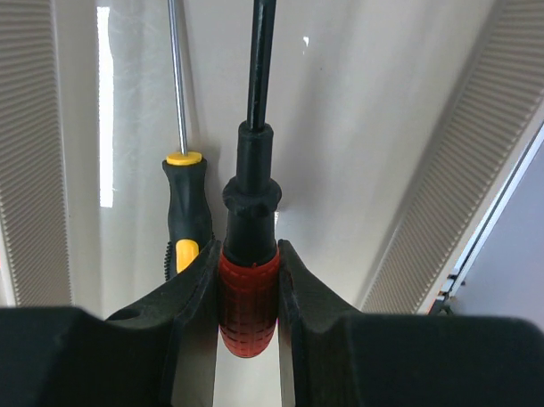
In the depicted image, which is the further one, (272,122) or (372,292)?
(372,292)

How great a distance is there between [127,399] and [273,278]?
66 millimetres

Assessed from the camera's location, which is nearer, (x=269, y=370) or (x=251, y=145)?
(x=251, y=145)

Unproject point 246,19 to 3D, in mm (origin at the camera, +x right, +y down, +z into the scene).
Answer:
(-9, -66, 124)

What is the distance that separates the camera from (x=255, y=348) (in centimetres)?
12.1

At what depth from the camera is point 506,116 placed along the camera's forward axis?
11.3 centimetres

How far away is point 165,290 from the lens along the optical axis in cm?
8.9

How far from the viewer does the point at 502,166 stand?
0.363 ft

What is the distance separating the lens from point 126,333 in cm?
4.3

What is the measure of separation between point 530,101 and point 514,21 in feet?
0.107

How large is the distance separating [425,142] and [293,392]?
11.8 centimetres

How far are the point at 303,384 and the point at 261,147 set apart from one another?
5.7 cm

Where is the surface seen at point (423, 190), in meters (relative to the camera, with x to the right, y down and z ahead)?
(0.066, -0.006, 0.151)

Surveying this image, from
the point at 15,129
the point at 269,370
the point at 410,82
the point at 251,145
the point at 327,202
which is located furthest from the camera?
the point at 269,370

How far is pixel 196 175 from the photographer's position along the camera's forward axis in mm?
140

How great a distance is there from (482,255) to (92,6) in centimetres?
51.1

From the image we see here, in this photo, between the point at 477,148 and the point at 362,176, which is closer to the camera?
the point at 477,148

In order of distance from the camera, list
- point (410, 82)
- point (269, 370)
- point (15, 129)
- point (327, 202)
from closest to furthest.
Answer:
1. point (15, 129)
2. point (410, 82)
3. point (327, 202)
4. point (269, 370)

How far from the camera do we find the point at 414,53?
0.130 meters

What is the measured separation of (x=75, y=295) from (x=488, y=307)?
1.554ft

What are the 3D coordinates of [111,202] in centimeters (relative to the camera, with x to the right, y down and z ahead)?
(-7.5, 0.0, 15.9)

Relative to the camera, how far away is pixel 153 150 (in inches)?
5.78

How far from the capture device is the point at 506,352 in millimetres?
32
